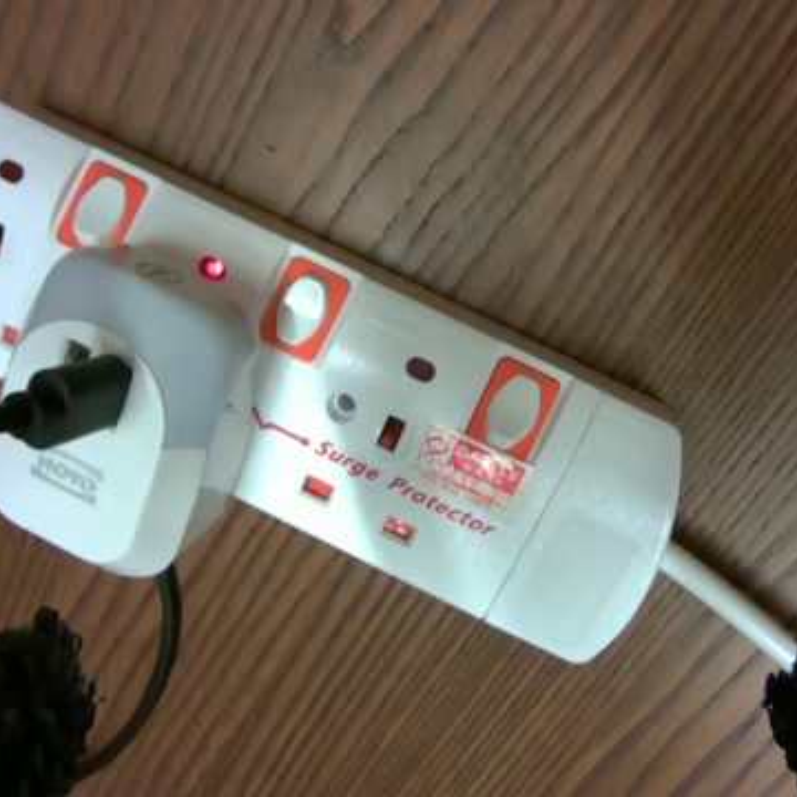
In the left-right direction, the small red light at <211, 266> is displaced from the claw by 56 millimeters to the left.
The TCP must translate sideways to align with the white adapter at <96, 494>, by 74 millimeters to the left.
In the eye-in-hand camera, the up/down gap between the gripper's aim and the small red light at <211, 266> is 28 millimeters up.
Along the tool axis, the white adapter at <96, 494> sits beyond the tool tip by 55 millimeters.
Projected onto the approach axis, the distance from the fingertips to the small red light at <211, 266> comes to 94 millimeters.
